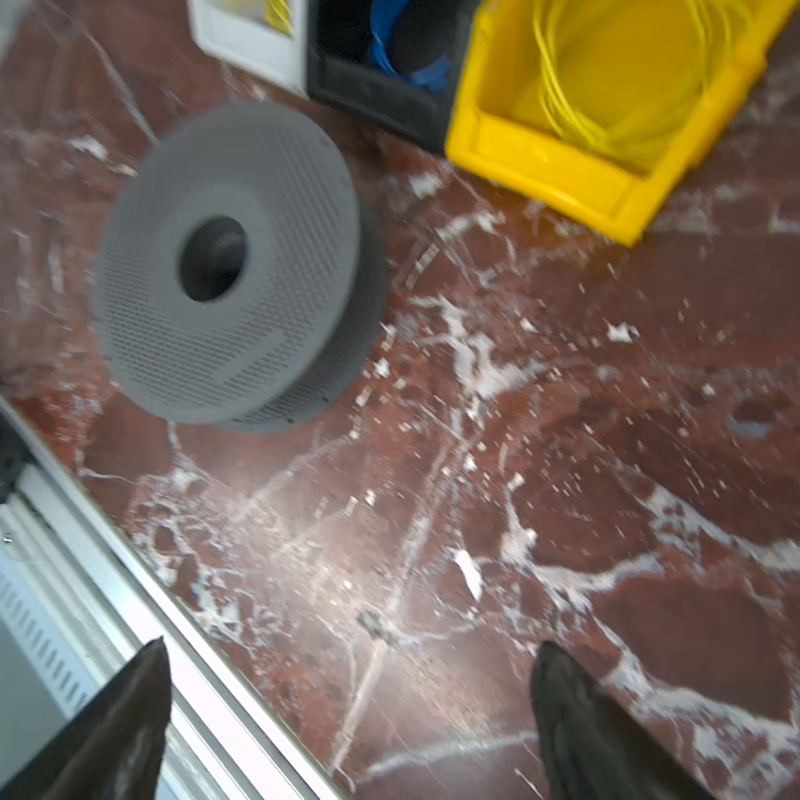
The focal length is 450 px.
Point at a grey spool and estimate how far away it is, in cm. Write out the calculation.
Location: (275, 359)
Opposite edges: (221, 426), (263, 104)
Size in the image = √((263 - 221)² + (426 - 104)²) = 325 px
True size ≈ 19.5 cm
Depth = focal length · true size / size in the image = 450 · 19.5 / 325 = 27.0 cm
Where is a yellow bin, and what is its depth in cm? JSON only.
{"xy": [630, 57], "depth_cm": 27.5}
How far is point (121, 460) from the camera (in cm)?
37.6
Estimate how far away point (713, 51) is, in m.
0.247
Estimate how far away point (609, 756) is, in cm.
6.5
